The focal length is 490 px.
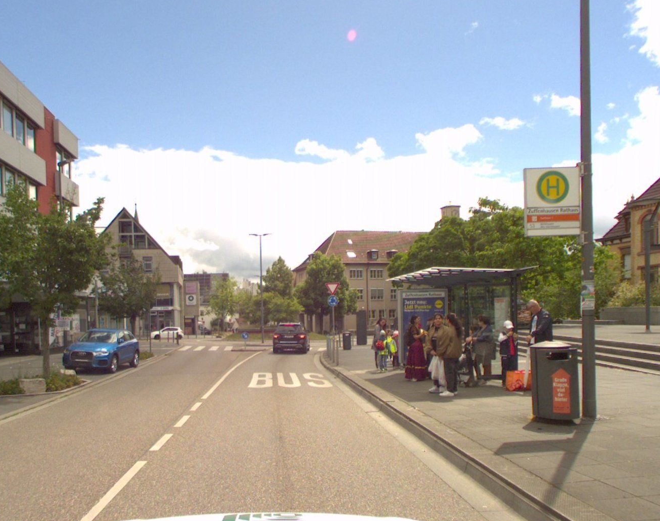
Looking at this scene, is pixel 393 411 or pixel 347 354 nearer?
pixel 393 411

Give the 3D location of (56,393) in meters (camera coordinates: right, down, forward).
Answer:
(-7.08, 3.32, 11.45)

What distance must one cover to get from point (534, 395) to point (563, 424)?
0.48m

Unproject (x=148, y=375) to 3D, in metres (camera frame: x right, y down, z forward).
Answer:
(-6.38, 3.92, 16.09)

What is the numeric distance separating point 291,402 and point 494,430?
180 inches

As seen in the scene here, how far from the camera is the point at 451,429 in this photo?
21.3 feet

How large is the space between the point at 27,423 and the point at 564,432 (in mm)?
8178

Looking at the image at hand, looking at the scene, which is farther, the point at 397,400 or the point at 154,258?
the point at 154,258

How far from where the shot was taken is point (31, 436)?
6.54 m

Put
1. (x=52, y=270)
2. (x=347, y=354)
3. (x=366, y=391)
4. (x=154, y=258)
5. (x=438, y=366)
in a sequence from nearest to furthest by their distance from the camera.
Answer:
(x=438, y=366), (x=366, y=391), (x=52, y=270), (x=347, y=354), (x=154, y=258)

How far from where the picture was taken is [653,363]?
40.6 feet

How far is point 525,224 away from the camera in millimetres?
7215

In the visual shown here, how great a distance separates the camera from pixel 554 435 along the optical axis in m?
6.00

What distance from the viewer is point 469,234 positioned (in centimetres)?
2978

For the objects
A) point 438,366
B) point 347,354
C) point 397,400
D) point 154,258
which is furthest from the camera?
point 154,258

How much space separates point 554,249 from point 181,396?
21514mm

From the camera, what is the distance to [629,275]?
45.7 metres

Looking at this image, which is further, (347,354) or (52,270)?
(347,354)

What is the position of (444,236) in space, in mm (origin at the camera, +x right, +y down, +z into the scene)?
(14557, -2829, 69701)

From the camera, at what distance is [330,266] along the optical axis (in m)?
72.7

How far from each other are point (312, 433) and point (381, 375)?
21.8 ft

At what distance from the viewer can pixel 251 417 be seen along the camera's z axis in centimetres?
796

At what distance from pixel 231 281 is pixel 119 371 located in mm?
59134
